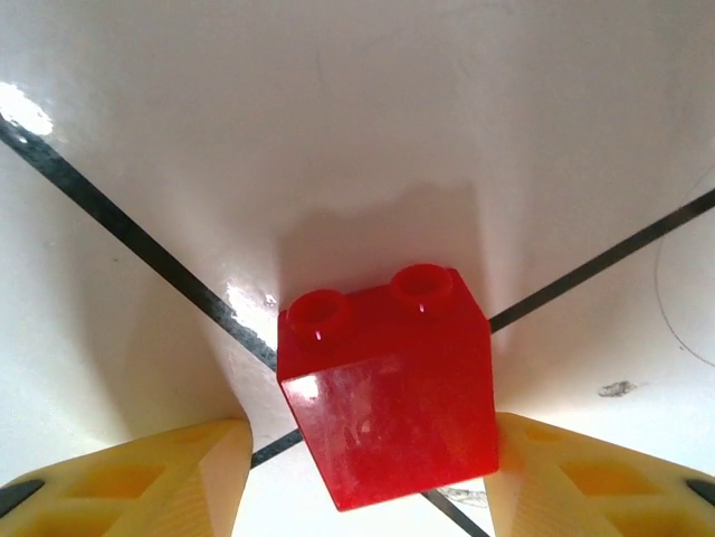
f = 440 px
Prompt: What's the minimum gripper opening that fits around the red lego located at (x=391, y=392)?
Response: 31mm.

